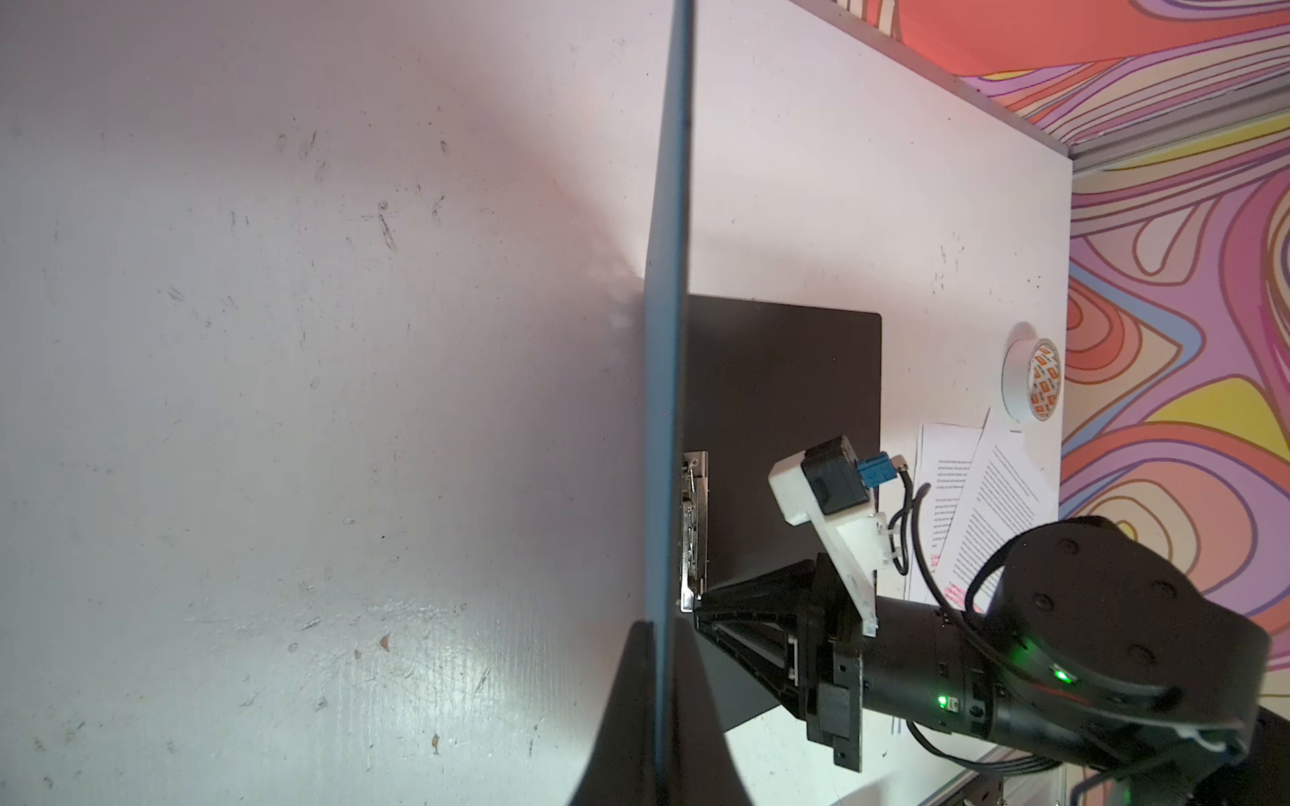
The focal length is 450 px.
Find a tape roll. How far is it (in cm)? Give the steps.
Position in the image: (1032, 365)
Edge pixels: (1032, 339), (1032, 420)
Apparent span = 420 - 339 = 81 px
True span ≈ 8.9 cm
Distance from the camera = focal length * true span / apparent span = 450 * 8.9 / 81 = 49.4 cm
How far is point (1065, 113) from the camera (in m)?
0.563
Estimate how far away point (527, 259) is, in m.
0.261
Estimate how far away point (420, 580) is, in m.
0.240
